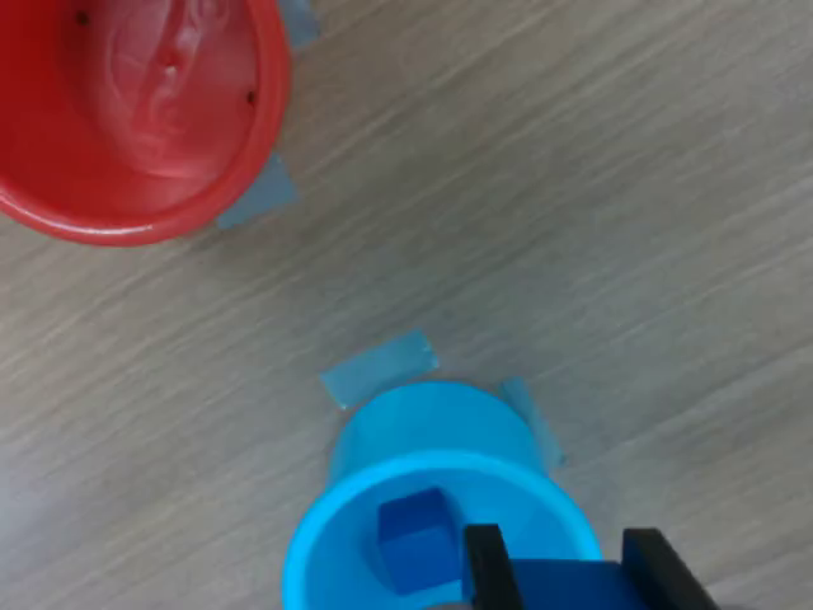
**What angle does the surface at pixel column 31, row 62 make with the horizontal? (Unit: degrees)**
87 deg

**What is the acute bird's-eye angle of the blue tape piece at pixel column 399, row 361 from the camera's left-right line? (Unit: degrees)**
26 deg

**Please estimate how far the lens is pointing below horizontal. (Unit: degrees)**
72 deg

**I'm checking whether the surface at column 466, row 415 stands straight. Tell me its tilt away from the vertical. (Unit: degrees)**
6 deg

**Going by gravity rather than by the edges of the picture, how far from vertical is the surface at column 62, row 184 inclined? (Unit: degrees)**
2 deg

